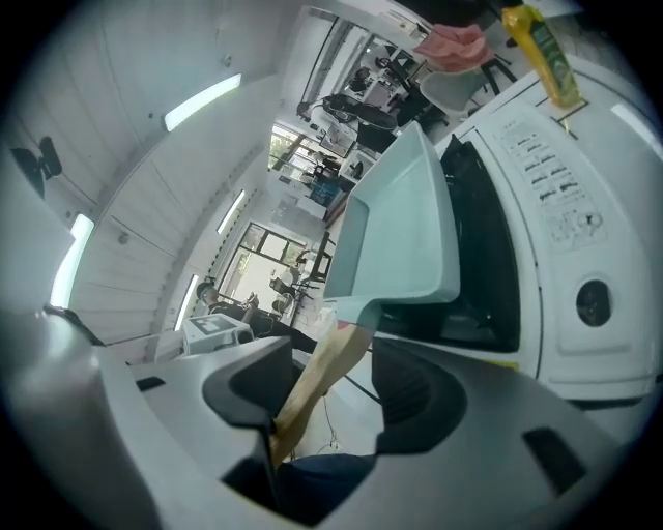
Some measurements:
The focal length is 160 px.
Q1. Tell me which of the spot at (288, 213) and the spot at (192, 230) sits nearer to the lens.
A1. The spot at (192, 230).

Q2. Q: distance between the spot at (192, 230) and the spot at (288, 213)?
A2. 2.98 m.

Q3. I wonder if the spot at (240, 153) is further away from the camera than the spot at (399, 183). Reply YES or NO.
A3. YES.

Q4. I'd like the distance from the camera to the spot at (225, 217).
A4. 2.96 m.

